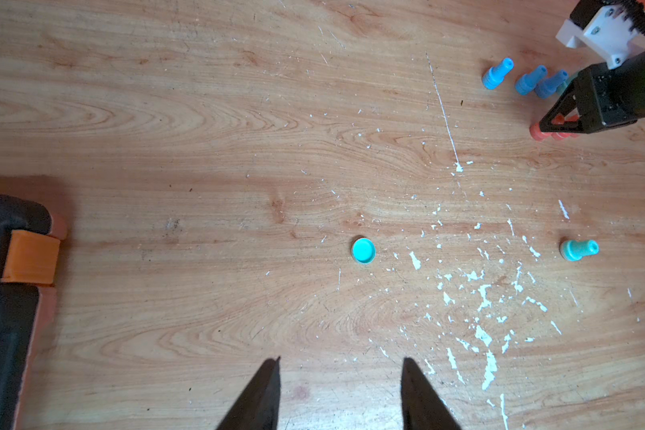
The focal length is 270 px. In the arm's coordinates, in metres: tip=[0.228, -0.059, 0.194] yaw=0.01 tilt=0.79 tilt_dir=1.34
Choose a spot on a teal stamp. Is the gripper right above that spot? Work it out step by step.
Teal stamp: at (579, 249)
Where the gripper would land: (292, 330)
Gap right in the picture ≈ 0.361 m
Gap up in the picture ≈ 0.086 m
Picture right, in the arm's axes = (cos(yaw), sin(yaw)) = (cos(0.01), sin(0.01)) = (1.000, 0.010)
Picture up, in the arm's axes = (-sin(yaw), cos(yaw)) = (-0.010, 1.000)
Move = gap right · picture right + gap up · picture up = 0.361 · (1.000, 0.010) + 0.086 · (-0.010, 1.000) = (0.360, 0.090) m
New position = tip + move = (0.228, -0.059) + (0.360, 0.090) = (0.588, 0.031) m
Distance to move = √(0.360² + 0.090²) = 0.371 m
Lined up (within 0.02 m)? 0.371 ≥ 0.02, so no
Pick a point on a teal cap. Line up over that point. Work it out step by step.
Teal cap: at (363, 251)
Where the gripper would land: (292, 330)
Gap right in the picture ≈ 0.073 m
Gap up in the picture ≈ 0.076 m
Picture right, in the arm's axes = (cos(yaw), sin(yaw)) = (cos(0.01), sin(0.01)) = (1.000, 0.010)
Picture up, in the arm's axes = (-sin(yaw), cos(yaw)) = (-0.010, 1.000)
Move = gap right · picture right + gap up · picture up = 0.073 · (1.000, 0.010) + 0.076 · (-0.010, 1.000) = (0.072, 0.077) m
New position = tip + move = (0.228, -0.059) + (0.072, 0.077) = (0.300, 0.018) m
Distance to move = √(0.072² + 0.077²) = 0.105 m
Lined up to begin with (within 0.02 m)? 0.105 ≥ 0.02, so no
